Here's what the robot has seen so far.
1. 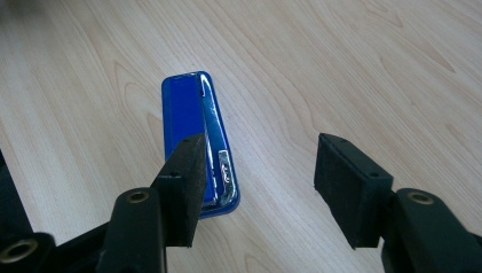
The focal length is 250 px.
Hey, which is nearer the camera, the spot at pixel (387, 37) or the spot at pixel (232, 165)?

spot at pixel (232, 165)

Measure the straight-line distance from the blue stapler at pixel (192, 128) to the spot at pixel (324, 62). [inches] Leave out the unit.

6.0

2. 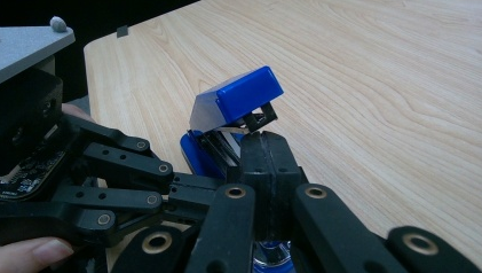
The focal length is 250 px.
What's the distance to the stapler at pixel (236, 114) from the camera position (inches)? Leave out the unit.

3.6

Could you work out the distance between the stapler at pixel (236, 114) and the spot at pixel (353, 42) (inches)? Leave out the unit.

10.1

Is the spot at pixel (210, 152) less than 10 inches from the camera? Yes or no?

Yes

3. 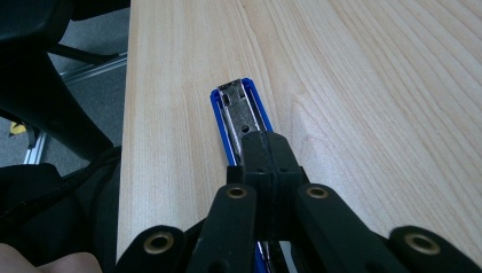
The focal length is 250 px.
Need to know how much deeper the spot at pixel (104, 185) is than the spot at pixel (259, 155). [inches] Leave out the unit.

7.7

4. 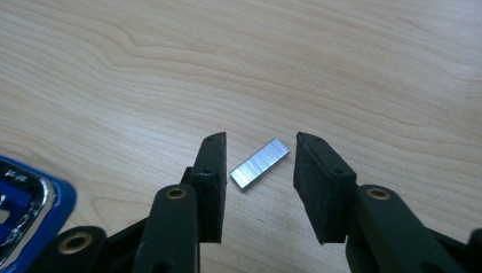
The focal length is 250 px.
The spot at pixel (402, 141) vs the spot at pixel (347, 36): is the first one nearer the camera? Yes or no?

Yes

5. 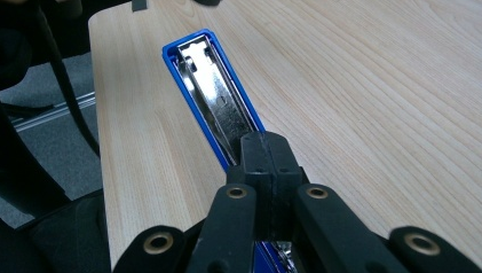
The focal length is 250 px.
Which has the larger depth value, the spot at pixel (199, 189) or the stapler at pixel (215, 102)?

spot at pixel (199, 189)

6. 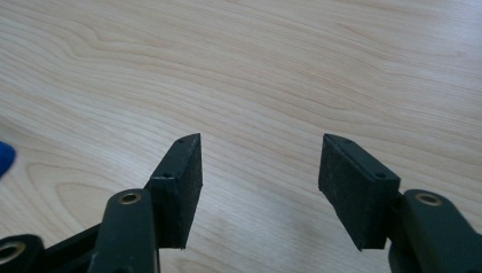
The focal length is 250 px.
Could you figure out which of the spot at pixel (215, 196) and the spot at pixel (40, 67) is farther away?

spot at pixel (40, 67)

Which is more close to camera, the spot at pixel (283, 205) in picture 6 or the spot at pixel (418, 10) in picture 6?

spot at pixel (283, 205) in picture 6

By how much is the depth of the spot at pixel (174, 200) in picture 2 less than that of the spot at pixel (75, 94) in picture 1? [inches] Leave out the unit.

4.7

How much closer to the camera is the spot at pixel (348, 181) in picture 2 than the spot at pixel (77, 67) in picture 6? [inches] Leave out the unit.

1.5

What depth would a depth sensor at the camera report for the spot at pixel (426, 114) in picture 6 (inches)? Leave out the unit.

6.4

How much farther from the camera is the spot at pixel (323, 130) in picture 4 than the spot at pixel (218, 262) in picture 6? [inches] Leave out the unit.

1.6

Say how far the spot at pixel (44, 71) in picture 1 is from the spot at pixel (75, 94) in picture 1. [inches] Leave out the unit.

1.9

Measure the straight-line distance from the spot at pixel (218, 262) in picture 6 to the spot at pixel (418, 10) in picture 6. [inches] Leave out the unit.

10.5

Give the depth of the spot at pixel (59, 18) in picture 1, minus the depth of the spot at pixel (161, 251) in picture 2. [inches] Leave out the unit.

8.8

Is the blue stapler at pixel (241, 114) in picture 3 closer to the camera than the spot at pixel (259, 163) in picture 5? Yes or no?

No

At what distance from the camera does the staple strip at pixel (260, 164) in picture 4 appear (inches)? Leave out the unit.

5.6

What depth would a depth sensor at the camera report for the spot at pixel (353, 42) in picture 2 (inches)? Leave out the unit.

11.3

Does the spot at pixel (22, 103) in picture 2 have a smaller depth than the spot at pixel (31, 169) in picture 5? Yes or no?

Yes

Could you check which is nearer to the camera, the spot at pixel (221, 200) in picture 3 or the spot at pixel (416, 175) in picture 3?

spot at pixel (221, 200) in picture 3

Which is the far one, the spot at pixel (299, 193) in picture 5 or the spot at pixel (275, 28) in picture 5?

spot at pixel (275, 28) in picture 5

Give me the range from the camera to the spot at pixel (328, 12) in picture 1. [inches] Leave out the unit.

11.0

